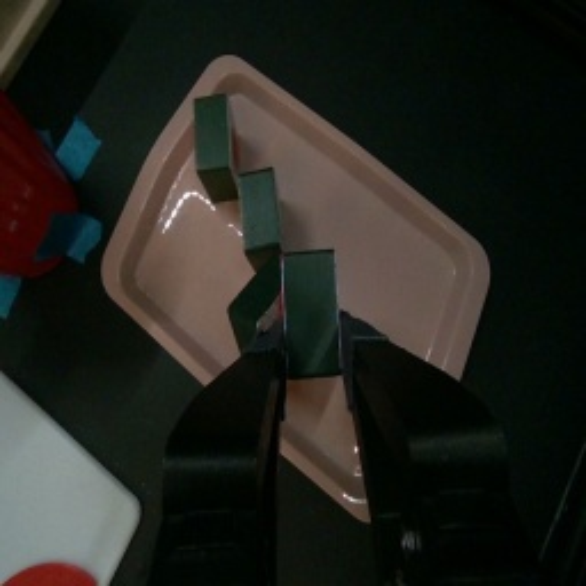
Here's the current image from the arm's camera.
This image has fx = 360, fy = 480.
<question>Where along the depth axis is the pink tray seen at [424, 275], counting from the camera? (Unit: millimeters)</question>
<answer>238 millimeters</answer>
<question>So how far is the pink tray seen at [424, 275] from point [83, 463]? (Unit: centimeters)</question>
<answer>23.8 centimeters</answer>
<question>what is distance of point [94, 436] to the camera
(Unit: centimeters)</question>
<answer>22.9 centimeters</answer>
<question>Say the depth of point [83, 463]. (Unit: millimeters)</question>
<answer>224 millimeters</answer>
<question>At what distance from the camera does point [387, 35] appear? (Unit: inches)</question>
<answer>10.4 inches</answer>
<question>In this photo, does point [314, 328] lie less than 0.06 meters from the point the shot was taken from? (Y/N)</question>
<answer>N</answer>
